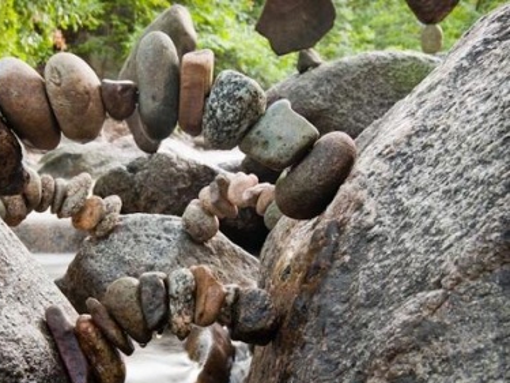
Quick one: depth of the gray stone seen at (150, 256) (centimeters)? Digits only. 267
